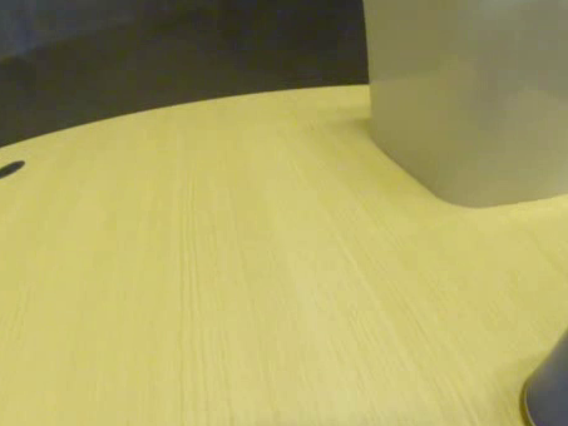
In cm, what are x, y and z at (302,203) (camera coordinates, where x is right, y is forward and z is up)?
(1.6, 33.4, 0.9)

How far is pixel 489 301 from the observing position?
21.9cm

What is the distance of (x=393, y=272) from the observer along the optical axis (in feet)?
0.815

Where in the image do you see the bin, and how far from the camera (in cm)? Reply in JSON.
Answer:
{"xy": [483, 60], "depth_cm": 24.2}

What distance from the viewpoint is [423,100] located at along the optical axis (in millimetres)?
319

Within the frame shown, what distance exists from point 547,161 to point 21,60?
0.769 metres

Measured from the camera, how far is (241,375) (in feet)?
0.596

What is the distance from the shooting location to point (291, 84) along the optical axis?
0.697m

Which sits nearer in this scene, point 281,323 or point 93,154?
point 281,323

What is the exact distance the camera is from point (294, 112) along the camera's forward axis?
575mm

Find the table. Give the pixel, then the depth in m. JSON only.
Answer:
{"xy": [157, 311], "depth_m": 0.225}

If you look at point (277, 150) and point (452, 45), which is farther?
point (277, 150)

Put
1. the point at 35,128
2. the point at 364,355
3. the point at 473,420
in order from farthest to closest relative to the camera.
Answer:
the point at 35,128, the point at 364,355, the point at 473,420

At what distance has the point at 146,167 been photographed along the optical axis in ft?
1.415

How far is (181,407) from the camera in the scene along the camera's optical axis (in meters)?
0.164

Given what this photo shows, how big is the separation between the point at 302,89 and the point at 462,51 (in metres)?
0.485

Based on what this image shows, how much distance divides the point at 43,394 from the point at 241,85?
634 mm

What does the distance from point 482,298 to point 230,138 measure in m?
0.368

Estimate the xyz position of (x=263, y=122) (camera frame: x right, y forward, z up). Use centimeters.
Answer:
(-2.6, 54.4, 14.4)
